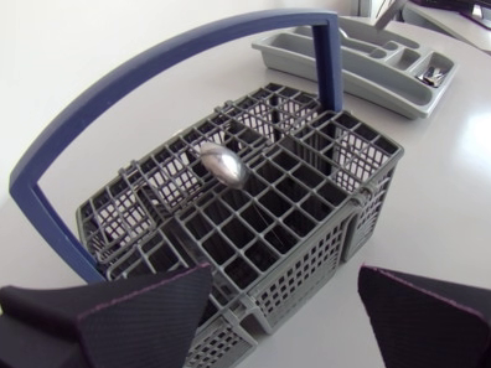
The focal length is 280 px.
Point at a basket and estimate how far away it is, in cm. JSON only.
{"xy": [260, 217], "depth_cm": 17.0}
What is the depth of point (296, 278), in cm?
18.5
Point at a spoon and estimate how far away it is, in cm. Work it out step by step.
Pixel: (221, 161)
Opposite edges: (202, 143), (244, 185)
Size in the image = √((244 - 202)² + (185 - 143)²) = 59 px
Actual size ≈ 3.6 cm
Depth = focal length × actual size / size in the image = 280 × 3.6 / 59 = 17.1 cm
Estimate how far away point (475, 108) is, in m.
0.42
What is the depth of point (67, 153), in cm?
43.3
